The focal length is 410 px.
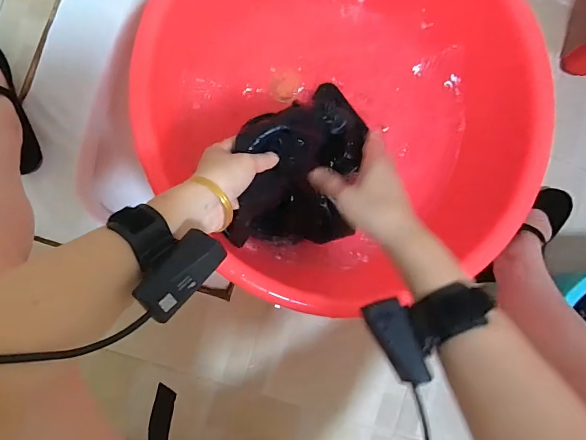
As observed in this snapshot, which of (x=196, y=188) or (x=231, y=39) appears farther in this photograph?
(x=231, y=39)

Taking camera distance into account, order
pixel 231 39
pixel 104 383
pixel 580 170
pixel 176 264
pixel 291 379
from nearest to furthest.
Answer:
pixel 176 264 → pixel 104 383 → pixel 231 39 → pixel 291 379 → pixel 580 170

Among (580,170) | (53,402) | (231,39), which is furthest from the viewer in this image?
(580,170)

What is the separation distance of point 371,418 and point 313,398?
124 millimetres

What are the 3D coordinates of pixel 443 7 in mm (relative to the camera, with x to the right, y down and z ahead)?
(244, -354, 689)

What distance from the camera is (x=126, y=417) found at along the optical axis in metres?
0.629

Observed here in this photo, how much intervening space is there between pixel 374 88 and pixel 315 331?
45.3 cm

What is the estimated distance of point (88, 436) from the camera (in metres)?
0.362

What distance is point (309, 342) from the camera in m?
0.751

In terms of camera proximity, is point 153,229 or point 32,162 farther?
point 32,162

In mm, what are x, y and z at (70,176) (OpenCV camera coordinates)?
(-399, -76, 676)

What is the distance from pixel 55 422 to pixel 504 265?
2.128ft

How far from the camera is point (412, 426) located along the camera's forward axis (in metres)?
0.803

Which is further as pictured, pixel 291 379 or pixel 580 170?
pixel 580 170

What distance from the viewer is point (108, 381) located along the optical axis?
618 millimetres

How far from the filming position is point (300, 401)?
757mm

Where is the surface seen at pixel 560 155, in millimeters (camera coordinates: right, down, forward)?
(571, -142, 947)

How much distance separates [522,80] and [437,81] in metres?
0.134

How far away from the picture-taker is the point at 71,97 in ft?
2.094

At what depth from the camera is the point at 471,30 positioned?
2.246ft

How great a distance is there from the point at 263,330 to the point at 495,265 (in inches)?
15.89

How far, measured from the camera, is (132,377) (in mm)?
644

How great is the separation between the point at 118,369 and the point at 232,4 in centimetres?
62.4
